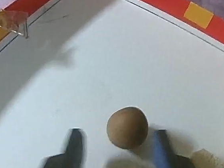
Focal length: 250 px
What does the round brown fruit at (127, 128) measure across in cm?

Approximately 2.2 centimetres.

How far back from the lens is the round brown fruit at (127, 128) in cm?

Close to 12.6 centimetres.

